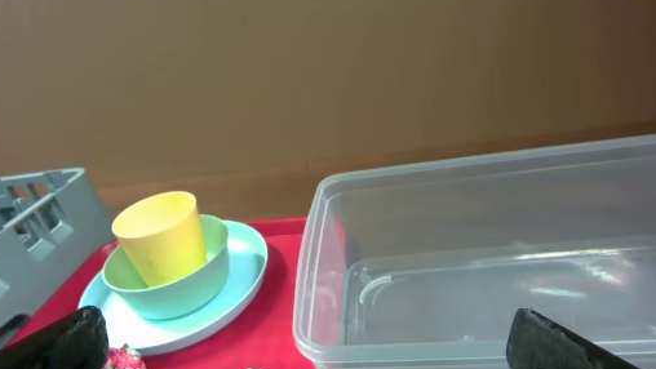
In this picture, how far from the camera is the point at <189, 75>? 59.2 centimeters.
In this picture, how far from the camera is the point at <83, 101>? 62.5 centimeters.
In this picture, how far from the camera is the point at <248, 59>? 57.4 centimeters.
